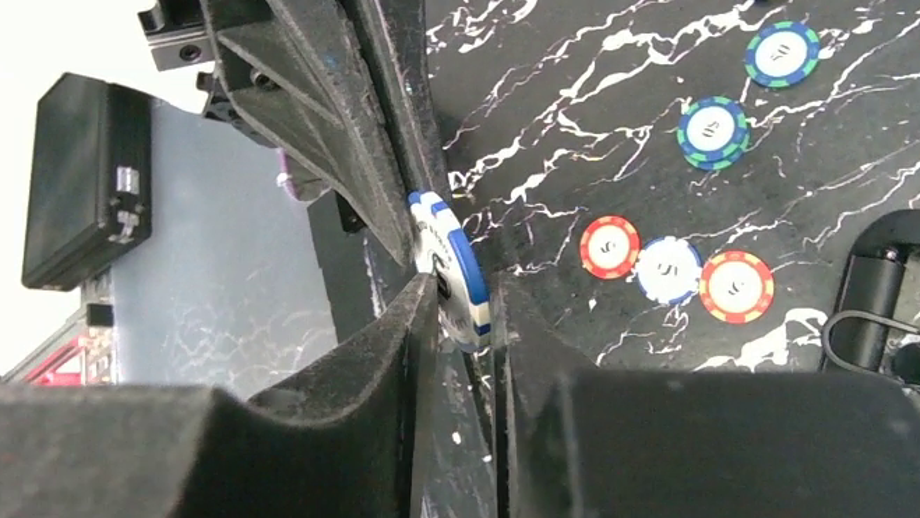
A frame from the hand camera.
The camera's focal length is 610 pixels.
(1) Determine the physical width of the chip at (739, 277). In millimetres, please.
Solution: 39 millimetres.
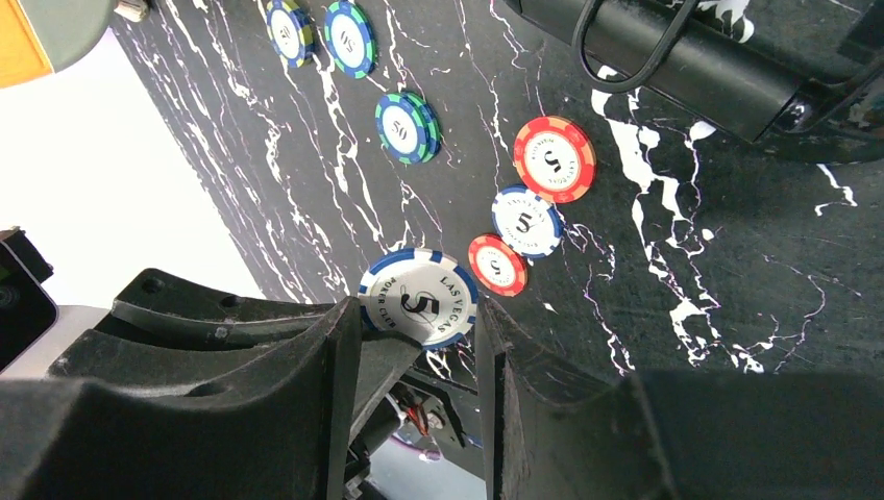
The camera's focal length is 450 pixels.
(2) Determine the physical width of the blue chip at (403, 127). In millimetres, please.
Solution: 41 millimetres.
